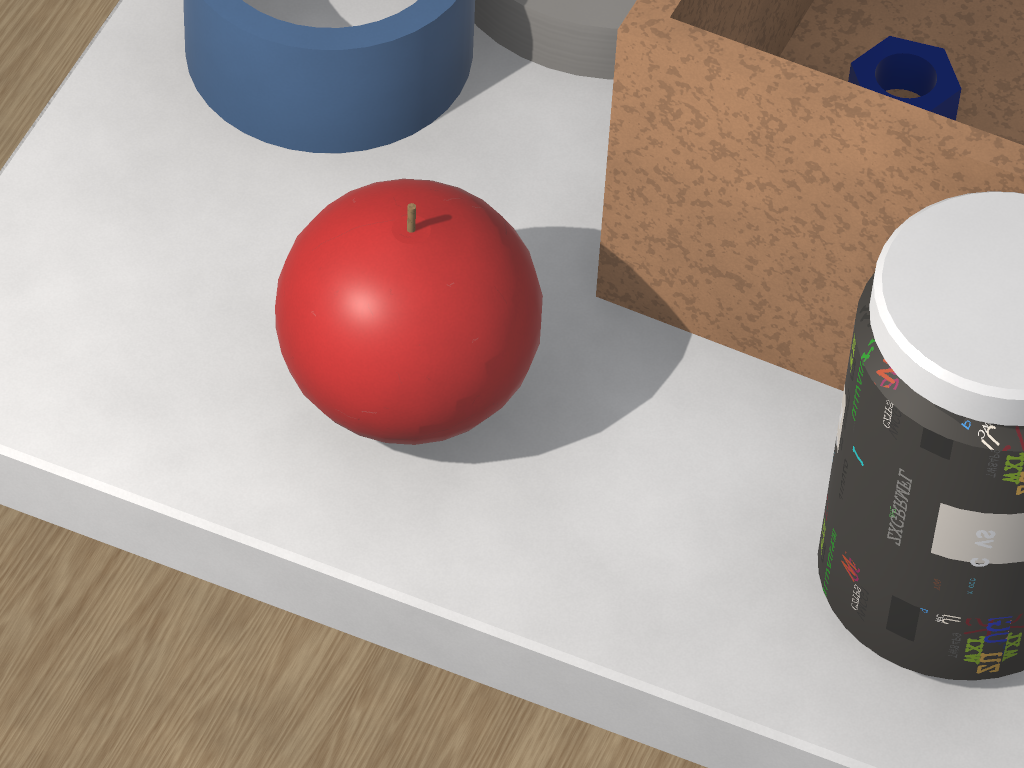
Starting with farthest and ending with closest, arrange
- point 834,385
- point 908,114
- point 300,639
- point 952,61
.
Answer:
1. point 300,639
2. point 952,61
3. point 834,385
4. point 908,114

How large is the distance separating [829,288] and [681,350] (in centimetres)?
6.1

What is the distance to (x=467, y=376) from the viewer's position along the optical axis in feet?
3.848

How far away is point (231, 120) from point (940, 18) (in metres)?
0.242

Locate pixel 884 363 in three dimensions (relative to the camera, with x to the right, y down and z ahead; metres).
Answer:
(0.102, -0.006, 1.092)

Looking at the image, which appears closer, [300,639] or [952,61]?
[952,61]

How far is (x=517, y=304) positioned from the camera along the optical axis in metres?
1.180

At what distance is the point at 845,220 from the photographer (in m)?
1.181

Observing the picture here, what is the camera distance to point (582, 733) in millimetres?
2219

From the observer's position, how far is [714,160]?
1188 millimetres

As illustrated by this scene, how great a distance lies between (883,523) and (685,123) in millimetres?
141

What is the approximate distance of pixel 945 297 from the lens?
1087 millimetres

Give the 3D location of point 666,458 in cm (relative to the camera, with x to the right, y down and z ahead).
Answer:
(4.7, 2.3, 121.8)

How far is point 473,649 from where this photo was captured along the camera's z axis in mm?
1185

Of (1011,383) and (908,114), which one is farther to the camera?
(908,114)

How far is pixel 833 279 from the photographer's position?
3.944ft

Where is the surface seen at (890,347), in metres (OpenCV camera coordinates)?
(0.103, -0.010, 1.083)

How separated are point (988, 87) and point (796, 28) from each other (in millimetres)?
67

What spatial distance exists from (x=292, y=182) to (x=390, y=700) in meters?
0.974

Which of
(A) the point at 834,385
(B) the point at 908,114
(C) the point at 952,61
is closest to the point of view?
(B) the point at 908,114

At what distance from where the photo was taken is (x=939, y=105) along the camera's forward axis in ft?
4.232

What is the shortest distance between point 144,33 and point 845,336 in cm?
26.8
